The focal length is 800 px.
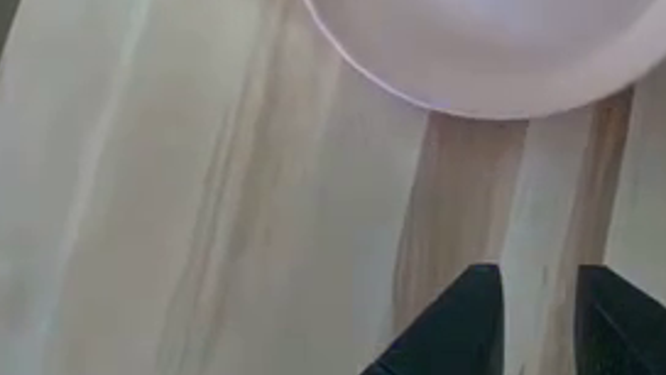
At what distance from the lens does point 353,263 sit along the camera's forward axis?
346 mm

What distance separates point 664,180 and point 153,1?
24.5 centimetres

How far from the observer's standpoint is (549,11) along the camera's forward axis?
343mm

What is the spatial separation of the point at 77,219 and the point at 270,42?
0.368ft

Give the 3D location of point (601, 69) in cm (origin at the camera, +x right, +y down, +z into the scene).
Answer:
(11.6, -5.1, 32.9)

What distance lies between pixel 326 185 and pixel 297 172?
0.014 m

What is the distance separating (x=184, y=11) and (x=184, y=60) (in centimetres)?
2.3

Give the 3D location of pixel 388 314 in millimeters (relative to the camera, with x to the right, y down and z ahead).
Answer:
(24, 54, 340)

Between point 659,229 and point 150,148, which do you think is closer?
point 659,229

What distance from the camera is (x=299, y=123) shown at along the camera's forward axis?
35.9 centimetres

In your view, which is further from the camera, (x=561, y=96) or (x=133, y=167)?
(x=133, y=167)

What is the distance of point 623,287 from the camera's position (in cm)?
9.1

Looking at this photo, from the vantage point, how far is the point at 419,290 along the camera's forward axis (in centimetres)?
34.0

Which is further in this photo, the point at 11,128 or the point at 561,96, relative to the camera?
the point at 11,128

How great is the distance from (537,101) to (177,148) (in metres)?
0.158

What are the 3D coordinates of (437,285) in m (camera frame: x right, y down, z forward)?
(0.045, 0.042, 0.339)

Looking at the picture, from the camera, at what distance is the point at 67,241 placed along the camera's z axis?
362 mm

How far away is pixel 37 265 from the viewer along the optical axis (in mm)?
362

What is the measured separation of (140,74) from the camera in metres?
0.371

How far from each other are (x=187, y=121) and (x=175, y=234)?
0.050 meters

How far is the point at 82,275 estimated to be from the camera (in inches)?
14.13
